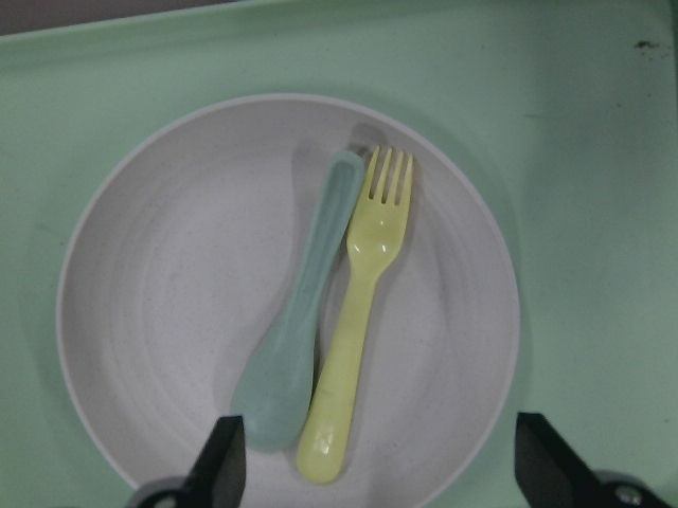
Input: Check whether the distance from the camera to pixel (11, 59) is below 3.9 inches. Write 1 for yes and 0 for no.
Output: 0
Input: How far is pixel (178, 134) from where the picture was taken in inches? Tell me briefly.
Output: Around 8.0 inches.
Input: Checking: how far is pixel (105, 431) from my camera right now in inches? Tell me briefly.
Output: About 8.5 inches from the camera.
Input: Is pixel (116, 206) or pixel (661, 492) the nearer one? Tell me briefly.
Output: Pixel (116, 206) sits closer.
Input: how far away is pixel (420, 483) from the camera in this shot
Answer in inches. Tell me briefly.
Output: Estimated at 9.2 inches.
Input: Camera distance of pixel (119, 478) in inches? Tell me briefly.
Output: About 9.4 inches.
